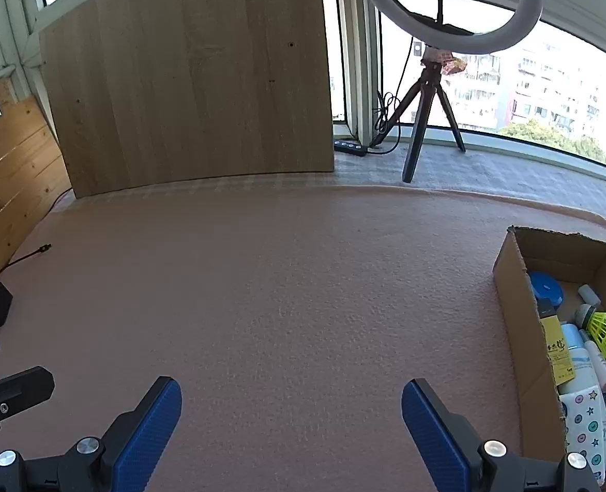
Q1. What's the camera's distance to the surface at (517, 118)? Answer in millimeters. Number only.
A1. 514

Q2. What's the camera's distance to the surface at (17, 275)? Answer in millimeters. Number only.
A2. 399

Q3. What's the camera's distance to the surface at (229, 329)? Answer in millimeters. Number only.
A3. 285

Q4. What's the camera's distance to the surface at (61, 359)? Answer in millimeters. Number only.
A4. 268

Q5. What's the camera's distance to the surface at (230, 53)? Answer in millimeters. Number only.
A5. 405

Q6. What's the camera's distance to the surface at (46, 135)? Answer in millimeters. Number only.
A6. 535

